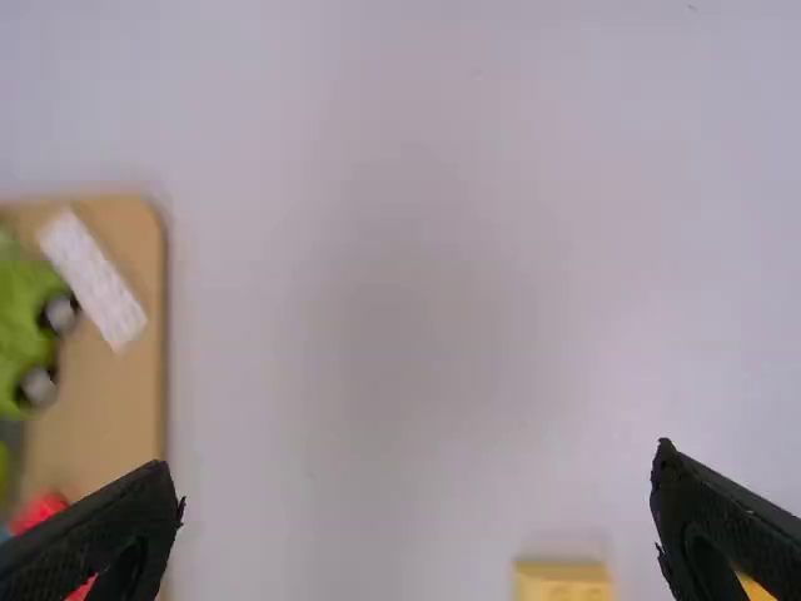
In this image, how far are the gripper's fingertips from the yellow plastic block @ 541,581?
~19 centimeters
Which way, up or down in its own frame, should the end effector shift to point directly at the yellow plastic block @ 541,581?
down
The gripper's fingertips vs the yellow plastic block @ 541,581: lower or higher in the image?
higher
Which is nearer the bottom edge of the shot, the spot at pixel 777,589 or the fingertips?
the spot at pixel 777,589
